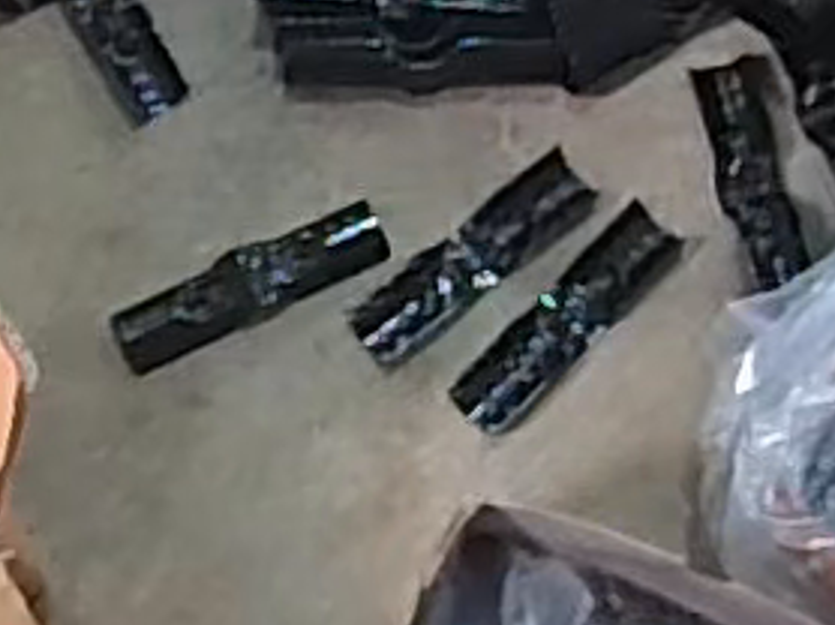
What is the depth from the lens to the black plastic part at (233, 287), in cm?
82.0
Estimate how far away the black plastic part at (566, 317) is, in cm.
82.5
